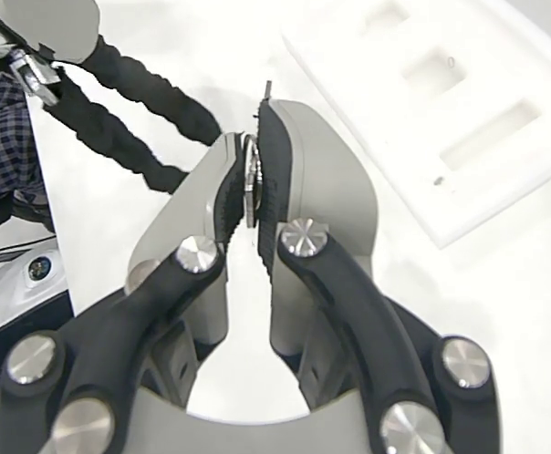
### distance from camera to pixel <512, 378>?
about 15.2 inches

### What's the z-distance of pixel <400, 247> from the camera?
about 17.2 inches

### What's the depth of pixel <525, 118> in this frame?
about 15.5 inches

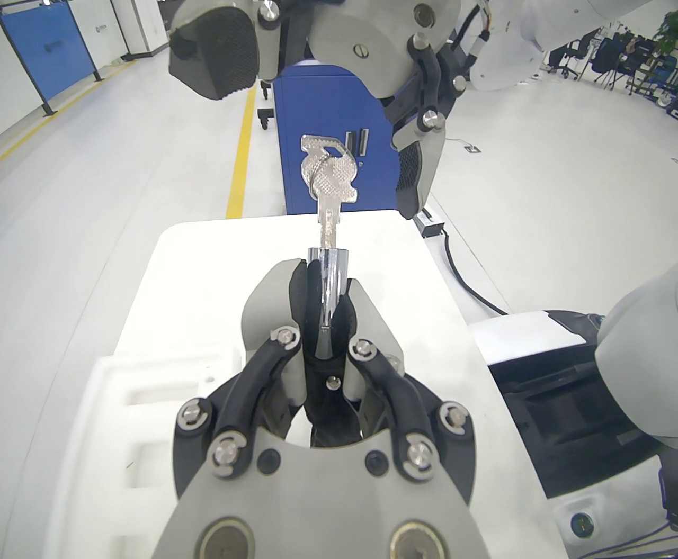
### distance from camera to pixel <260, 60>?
about 4.8 inches

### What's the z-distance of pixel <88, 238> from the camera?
about 55.6 inches

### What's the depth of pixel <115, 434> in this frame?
about 11.8 inches

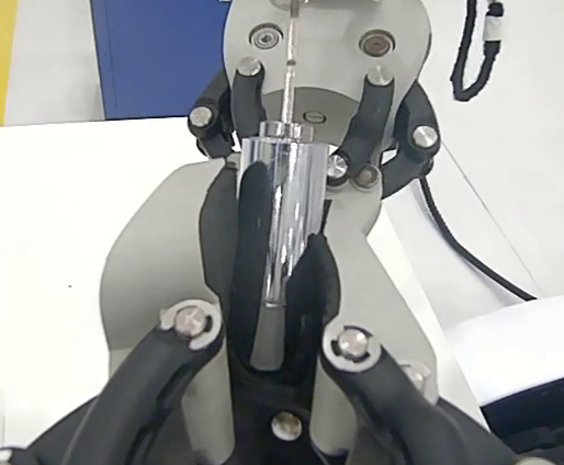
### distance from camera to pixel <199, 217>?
about 4.1 inches

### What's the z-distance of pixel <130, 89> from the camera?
about 47.5 inches

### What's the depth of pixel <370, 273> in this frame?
about 4.2 inches

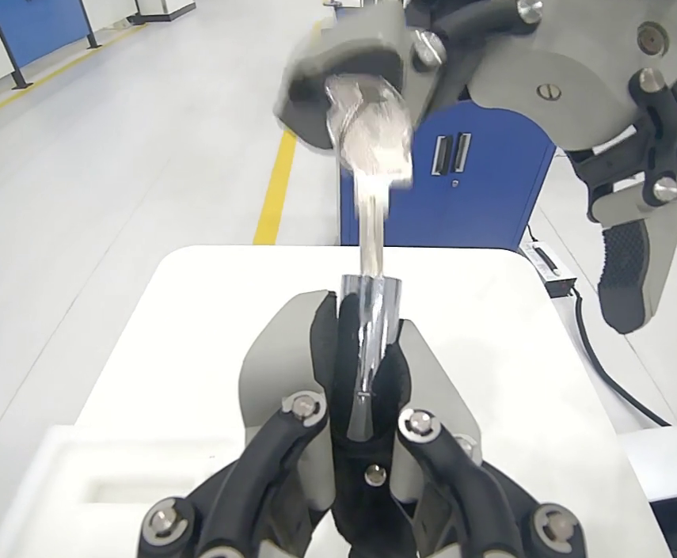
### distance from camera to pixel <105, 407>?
about 16.6 inches

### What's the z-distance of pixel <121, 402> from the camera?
about 16.7 inches

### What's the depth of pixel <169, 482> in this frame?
about 13.0 inches

